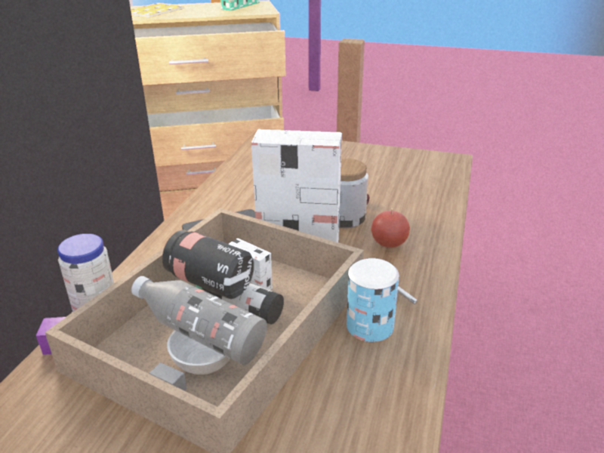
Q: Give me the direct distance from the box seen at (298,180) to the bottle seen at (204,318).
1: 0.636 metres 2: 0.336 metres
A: 2
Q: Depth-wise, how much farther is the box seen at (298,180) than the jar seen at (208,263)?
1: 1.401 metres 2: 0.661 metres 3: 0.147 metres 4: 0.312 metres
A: 3
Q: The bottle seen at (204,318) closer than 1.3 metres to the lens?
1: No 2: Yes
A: 2
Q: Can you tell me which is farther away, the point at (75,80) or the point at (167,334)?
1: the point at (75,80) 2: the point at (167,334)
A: 1
